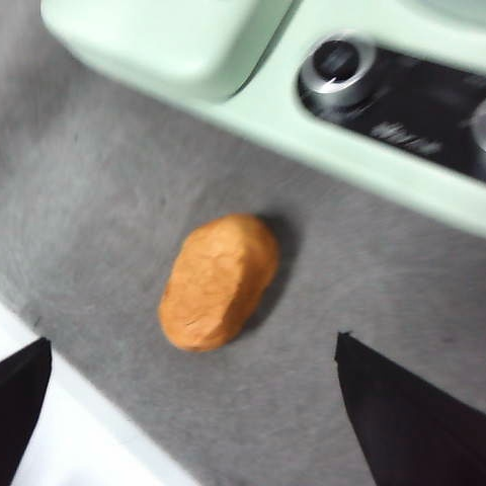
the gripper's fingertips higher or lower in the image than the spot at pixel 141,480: Higher.
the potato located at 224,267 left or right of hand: Right.
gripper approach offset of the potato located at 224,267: 13.3 centimetres.
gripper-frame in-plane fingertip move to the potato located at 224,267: Right by 1.7 centimetres, then down by 3.6 centimetres.
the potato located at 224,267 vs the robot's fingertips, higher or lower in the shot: Higher.
